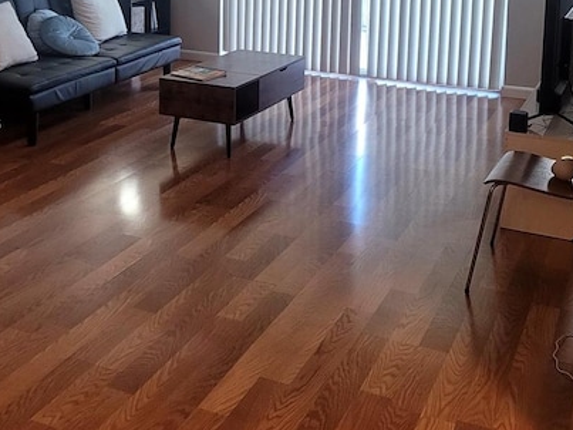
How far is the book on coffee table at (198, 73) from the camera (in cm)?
567.4
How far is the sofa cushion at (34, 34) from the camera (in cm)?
644.9
